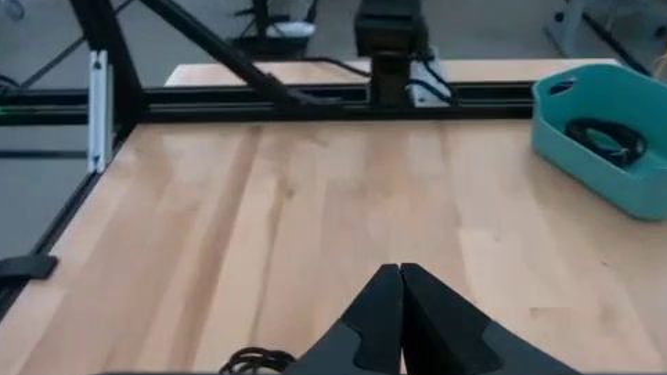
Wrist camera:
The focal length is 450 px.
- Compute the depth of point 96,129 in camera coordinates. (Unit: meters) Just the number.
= 0.559
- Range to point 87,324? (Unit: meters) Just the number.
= 0.382
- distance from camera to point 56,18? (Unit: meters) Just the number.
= 3.404
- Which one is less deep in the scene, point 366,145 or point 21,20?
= point 366,145
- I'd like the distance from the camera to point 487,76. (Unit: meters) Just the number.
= 0.673
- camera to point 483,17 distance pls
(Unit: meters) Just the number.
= 3.054
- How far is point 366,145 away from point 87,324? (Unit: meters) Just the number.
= 0.349
